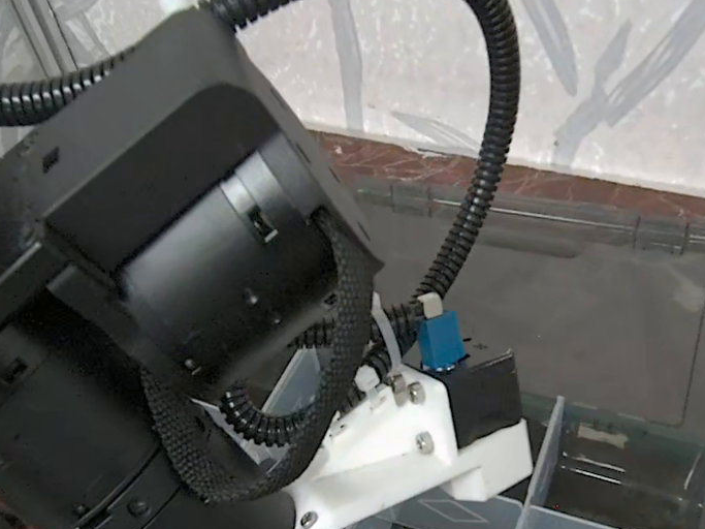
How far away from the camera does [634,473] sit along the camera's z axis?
358mm

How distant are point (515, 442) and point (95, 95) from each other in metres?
0.166

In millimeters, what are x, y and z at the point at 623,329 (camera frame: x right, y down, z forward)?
(174, 41, 446)

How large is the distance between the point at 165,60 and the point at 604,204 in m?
0.439

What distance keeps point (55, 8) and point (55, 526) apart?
0.774 metres

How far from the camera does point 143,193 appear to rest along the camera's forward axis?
155 millimetres

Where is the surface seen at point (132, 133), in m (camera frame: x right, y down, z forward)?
(-0.045, -0.023, 0.150)

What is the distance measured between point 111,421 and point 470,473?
12.2 cm

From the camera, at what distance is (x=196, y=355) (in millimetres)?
169

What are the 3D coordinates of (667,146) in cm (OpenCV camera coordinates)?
(24.3, -8.0, 56.1)

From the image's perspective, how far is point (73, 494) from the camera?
175 mm

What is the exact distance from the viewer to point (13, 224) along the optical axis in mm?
156

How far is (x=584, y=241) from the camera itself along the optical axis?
0.506 metres

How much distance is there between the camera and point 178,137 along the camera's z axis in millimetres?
151

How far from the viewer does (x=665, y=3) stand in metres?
0.514

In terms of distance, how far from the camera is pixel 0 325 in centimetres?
15.2
